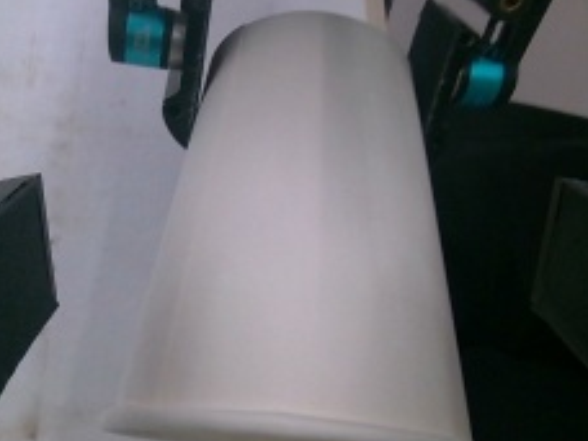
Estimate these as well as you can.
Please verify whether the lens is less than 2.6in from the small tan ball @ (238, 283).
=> I can't answer that: there isn't a small tan ball in the photo.
Give the pixel coordinates of the cup.
=> (315, 246)
